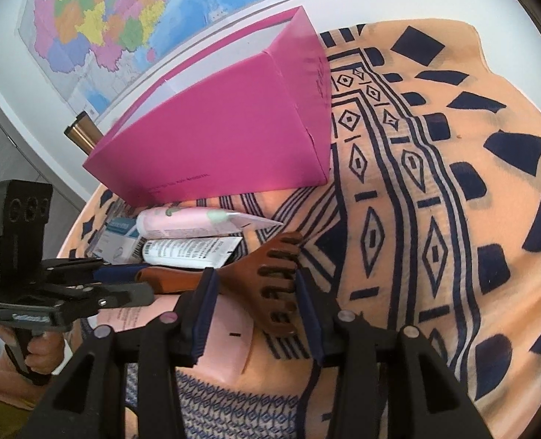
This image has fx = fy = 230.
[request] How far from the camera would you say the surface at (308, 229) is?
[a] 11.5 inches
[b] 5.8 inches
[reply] [b] 5.8 inches
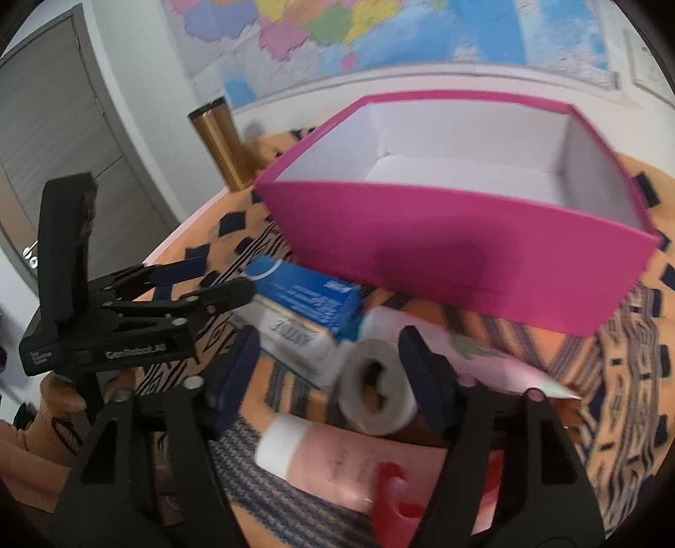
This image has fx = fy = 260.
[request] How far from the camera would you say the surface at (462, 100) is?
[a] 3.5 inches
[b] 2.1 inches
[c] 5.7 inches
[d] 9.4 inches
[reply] [d] 9.4 inches
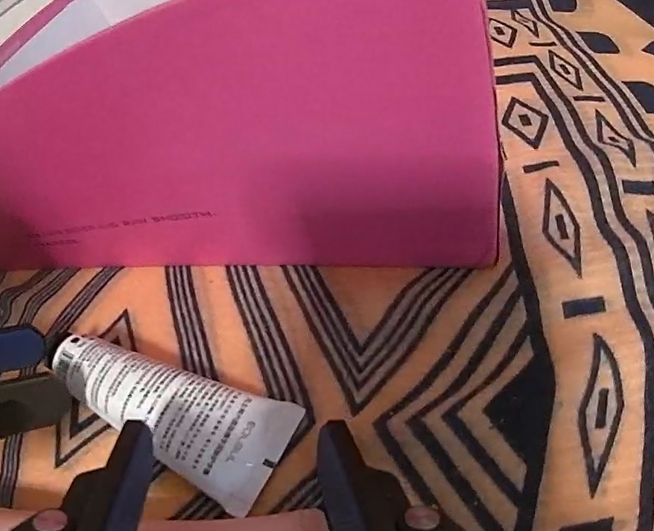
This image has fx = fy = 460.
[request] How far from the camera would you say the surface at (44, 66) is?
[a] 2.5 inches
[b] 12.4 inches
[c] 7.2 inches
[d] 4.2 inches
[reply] [d] 4.2 inches
